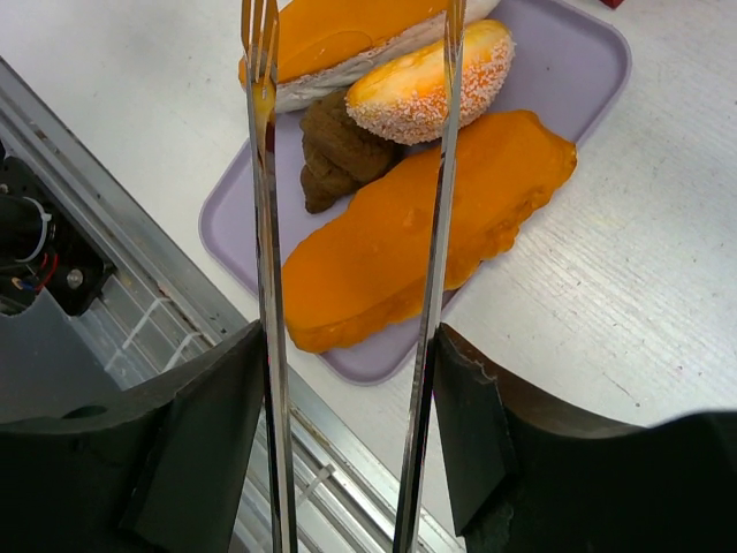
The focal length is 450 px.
If you stood in front of the camera looking at it, would the tray at (x=569, y=74) be on your right?
a) no b) yes
Answer: a
Does the part of the tray at (x=569, y=74) lie within pixel columns 0 to width / 2?
a) yes b) no
Answer: b
